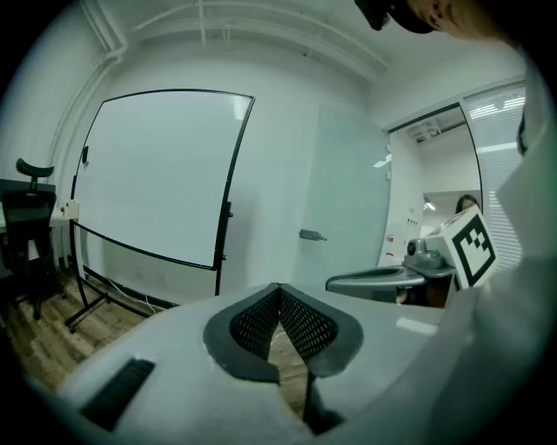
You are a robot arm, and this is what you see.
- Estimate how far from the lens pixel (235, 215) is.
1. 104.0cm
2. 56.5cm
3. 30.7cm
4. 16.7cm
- 1
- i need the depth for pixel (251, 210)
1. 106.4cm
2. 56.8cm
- 1
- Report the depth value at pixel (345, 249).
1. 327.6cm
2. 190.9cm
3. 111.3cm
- 3
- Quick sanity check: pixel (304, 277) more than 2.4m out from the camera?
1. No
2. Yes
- 1
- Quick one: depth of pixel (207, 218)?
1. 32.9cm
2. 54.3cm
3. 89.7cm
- 2
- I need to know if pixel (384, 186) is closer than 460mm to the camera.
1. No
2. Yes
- 1
